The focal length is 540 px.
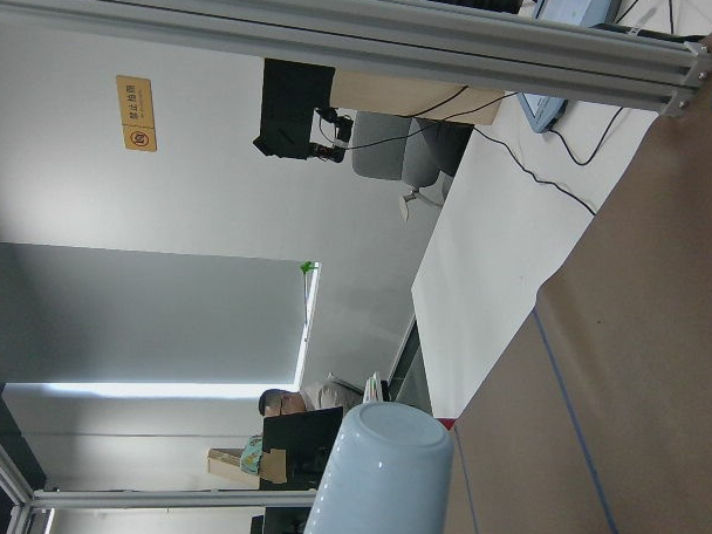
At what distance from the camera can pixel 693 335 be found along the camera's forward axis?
1.742ft

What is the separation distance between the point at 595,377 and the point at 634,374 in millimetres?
73

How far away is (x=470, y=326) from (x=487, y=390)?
0.370 metres

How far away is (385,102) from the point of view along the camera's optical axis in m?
1.238

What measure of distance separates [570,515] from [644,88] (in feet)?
1.766

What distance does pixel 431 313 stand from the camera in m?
1.646

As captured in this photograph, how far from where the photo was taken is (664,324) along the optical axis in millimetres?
570

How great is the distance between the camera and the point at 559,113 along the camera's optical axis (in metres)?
0.992

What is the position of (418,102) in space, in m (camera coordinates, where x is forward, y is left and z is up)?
(1.242, -0.144, 0.379)

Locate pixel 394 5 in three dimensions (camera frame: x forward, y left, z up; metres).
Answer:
(0.458, -0.032, 0.222)

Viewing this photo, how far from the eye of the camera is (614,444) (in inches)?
25.10

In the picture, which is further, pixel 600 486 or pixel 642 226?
pixel 600 486

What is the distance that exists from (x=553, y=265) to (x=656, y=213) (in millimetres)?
405

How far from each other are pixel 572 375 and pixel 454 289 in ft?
2.439

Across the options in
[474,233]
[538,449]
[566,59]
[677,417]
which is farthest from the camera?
[474,233]

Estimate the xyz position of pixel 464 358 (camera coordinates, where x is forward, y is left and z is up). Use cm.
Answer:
(137.3, -27.5, -23.4)

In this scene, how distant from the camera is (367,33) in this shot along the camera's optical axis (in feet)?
1.537

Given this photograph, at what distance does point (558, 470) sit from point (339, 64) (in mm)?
611

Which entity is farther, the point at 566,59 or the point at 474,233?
the point at 474,233

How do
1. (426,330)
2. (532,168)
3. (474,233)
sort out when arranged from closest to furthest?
1. (532,168)
2. (474,233)
3. (426,330)

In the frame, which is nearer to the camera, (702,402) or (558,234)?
(702,402)

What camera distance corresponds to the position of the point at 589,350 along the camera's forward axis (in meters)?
0.696

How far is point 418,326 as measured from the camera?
1.756 metres
